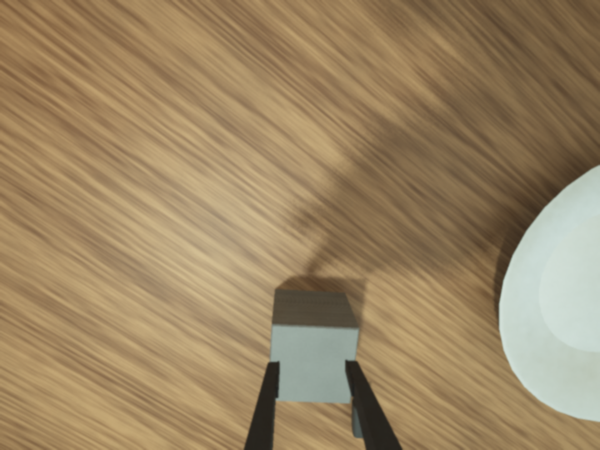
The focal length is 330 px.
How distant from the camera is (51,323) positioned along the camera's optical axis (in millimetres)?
217

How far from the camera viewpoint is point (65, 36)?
181 mm

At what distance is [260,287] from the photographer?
0.711 feet

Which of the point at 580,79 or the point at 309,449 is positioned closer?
the point at 580,79

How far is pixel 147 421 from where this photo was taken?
23.6cm

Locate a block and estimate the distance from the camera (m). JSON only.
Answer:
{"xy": [312, 345], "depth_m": 0.175}

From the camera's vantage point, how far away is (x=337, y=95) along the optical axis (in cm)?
19.3

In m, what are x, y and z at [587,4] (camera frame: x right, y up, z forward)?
(0.162, 0.124, 0.187)

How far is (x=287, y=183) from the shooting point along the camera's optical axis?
7.98 inches

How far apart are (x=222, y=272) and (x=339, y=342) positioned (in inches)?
3.42

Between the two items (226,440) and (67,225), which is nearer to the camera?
(67,225)

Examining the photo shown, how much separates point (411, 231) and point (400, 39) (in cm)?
11.3

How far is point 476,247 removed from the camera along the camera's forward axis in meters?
0.216

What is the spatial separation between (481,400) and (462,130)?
7.60 inches

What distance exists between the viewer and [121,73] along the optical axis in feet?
0.611

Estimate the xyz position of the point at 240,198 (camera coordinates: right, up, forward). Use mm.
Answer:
(-37, 16, 204)

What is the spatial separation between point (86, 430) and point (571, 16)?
408 mm

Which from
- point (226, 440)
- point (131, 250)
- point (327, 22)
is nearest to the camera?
point (327, 22)
